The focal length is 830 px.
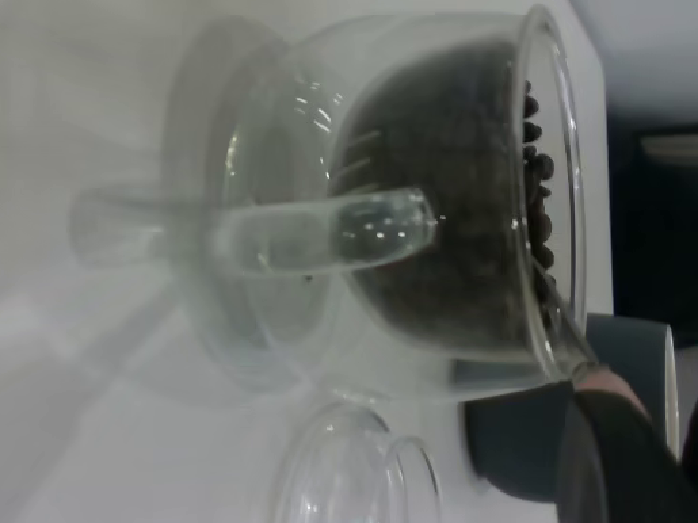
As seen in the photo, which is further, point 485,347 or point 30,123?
point 485,347

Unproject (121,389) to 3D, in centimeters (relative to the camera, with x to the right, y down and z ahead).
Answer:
(-4.9, 2.8, 17.8)

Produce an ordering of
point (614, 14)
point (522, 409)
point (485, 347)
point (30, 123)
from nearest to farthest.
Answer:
point (30, 123) → point (485, 347) → point (522, 409) → point (614, 14)

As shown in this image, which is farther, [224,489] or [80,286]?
[224,489]

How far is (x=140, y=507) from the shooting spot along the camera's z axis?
182 millimetres

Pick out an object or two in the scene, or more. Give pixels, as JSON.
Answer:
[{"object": "glass cup", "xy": [298, 335]}]

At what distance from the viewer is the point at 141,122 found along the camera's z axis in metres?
0.188

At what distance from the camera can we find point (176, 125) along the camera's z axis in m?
0.200

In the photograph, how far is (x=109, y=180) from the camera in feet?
0.583

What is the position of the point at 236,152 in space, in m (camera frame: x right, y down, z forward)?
(-0.030, -0.029, 0.221)

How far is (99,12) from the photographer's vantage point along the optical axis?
0.177m

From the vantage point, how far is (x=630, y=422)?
114mm

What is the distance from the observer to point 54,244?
0.163 m

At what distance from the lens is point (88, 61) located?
17.4 centimetres

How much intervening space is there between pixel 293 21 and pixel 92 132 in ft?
0.339

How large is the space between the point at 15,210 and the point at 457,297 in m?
0.094

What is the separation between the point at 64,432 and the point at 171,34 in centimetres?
9.7
